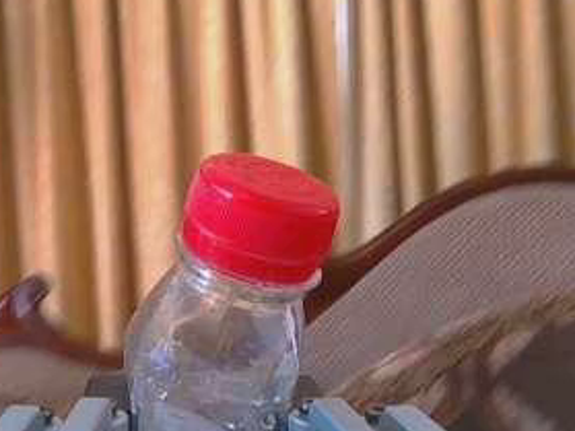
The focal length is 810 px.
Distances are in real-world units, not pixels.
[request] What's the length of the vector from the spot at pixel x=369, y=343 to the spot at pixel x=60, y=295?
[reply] 1.03 m
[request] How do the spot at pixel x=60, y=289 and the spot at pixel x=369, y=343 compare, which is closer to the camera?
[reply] the spot at pixel x=369, y=343
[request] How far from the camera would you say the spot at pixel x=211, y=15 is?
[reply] 2.22 m
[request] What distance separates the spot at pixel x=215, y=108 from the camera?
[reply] 2.22 m
